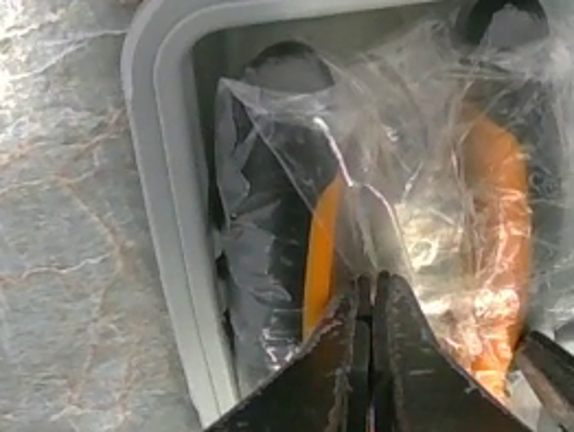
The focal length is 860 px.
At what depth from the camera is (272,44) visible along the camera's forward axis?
0.125 meters

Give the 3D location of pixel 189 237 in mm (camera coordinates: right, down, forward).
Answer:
(-15, 3, 141)

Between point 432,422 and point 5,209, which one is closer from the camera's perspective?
point 432,422

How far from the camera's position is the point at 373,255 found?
5.32 inches

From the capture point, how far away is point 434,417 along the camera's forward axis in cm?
8.6

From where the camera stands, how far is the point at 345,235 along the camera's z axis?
131 mm

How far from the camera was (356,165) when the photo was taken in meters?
0.126

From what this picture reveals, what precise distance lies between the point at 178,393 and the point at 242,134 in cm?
8.2

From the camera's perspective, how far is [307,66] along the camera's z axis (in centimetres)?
12.2

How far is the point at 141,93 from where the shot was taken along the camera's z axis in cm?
12.3

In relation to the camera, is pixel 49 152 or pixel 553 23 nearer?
pixel 553 23

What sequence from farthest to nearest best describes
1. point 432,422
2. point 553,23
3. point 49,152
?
point 49,152
point 553,23
point 432,422

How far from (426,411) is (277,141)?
47 millimetres

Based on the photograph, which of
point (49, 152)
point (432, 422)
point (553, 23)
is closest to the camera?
point (432, 422)

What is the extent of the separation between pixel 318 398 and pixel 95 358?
0.094 metres

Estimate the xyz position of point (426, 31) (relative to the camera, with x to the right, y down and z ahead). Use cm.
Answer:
(2.1, -2.8, 12.6)

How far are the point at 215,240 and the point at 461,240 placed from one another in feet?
0.133

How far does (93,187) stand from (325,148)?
51 millimetres

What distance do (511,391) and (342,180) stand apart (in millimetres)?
66

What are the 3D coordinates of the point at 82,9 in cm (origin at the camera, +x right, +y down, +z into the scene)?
(-3.2, -3.2, 13.7)

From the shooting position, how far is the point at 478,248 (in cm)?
14.2

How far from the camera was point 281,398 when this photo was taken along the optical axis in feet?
0.307

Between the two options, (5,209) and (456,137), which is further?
(5,209)
